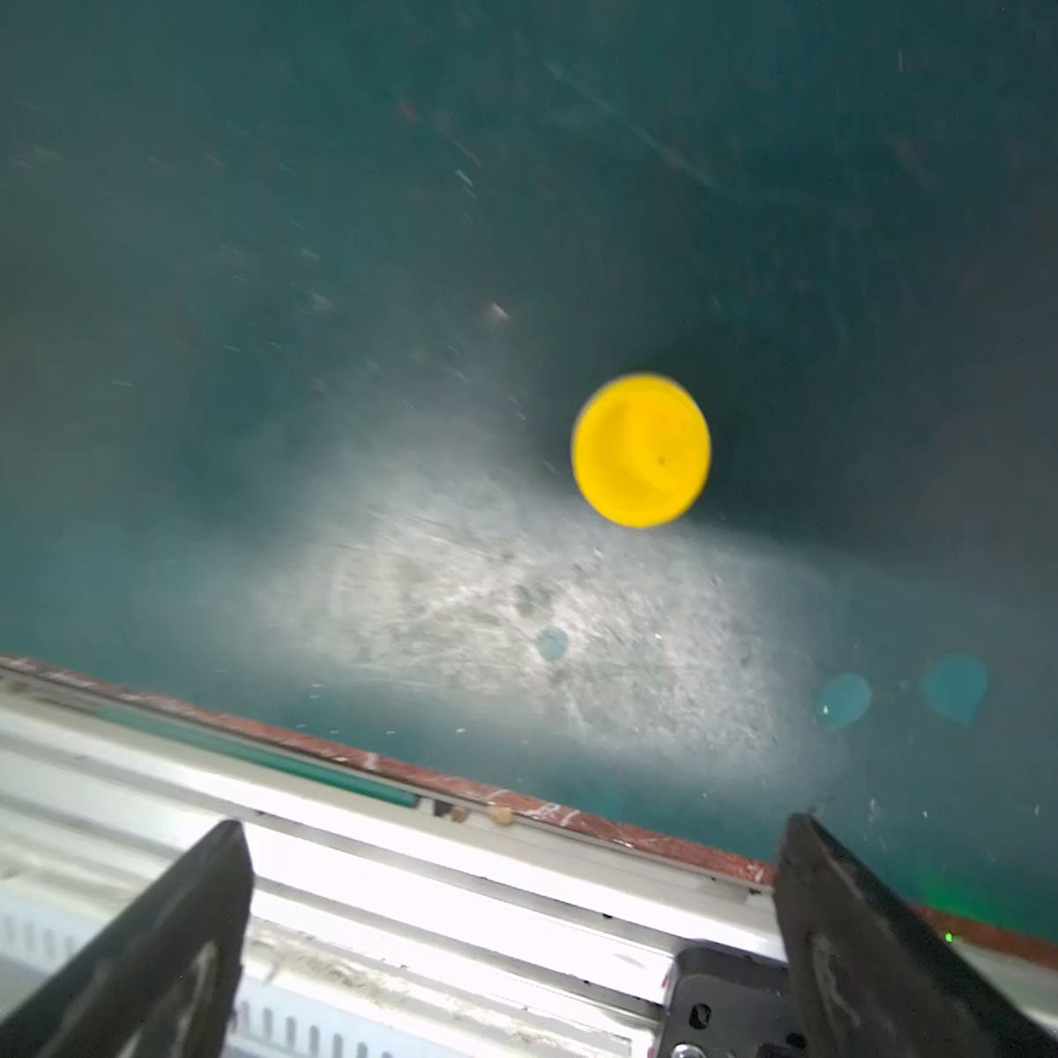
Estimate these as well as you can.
**If a level laser beam moves downward across the image from its top, which of the small yellow plastic paint jar at column 640, row 449 or the rail at column 465, row 880 does it cross first?
1) the rail
2) the small yellow plastic paint jar**
2

**If the small yellow plastic paint jar at column 640, row 449 were stacked directly on top of the rail at column 465, row 880, which way would the small yellow plastic paint jar at column 640, row 449 have to shift sideways in the image: left or right?
1) right
2) left**
2

**Suppose the small yellow plastic paint jar at column 640, row 449 is moved to where the rail at column 465, row 880 now sits. Which way does it go in the image, right or left?
1) left
2) right**
1

